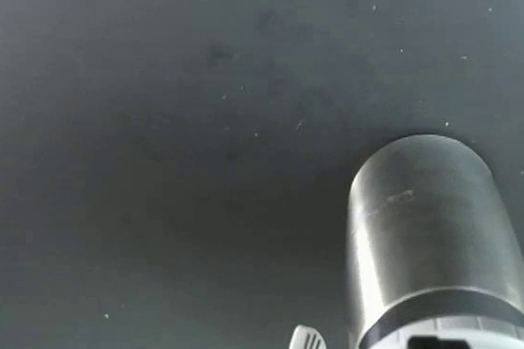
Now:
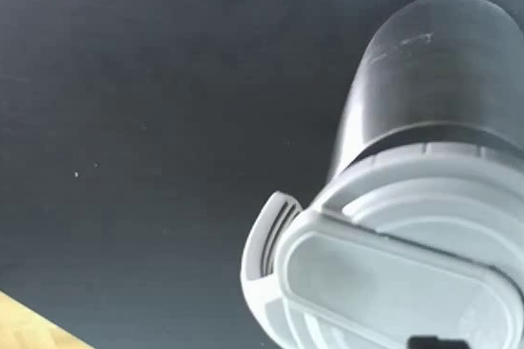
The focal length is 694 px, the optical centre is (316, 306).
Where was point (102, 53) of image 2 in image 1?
[121, 213]
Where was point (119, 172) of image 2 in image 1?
[144, 309]
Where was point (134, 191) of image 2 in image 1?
[159, 323]
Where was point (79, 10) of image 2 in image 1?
[99, 182]
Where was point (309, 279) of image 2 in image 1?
out of view
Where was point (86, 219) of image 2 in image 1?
out of view
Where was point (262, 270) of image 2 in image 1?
out of view
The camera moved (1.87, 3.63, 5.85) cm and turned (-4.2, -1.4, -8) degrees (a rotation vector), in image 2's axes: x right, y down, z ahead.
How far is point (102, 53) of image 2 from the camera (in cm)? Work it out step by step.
Match in image 1: (121, 213)
Lens distortion: small
Without the rotation = (121, 213) rotated by (4.2, 1.4, 8) degrees = (155, 136)
Disparity in y = 136 − 53 = 83 px
Pixels from centre = 136 − 306 = -170 px
Depth = (focal length × move down − pixels from centre × move ahead) ÷ disparity = (694 × 3.63 − (-170) × 5.85) ÷ 83 = (2519.22 − (-994.5)) ÷ 83 = 3513.72 ÷ 83 = 42.3 cm
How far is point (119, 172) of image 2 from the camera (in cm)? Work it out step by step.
Match in image 1: (144, 309)
Lens distortion: small
Without the rotation = (144, 309) rotated by (4.2, 1.4, 8) degrees = (166, 236)
Disparity in y = 236 − 172 = 64 px
Pixels from centre = 236 − 306 = -70 px
Depth = (focal length × move down − pixels from centre × move ahead) ÷ disparity = (694 × 3.63 − (-70) × 5.85) ÷ 64 = (2519.22 − (-409.5)) ÷ 64 = 2928.72 ÷ 64 = 45.8 cm
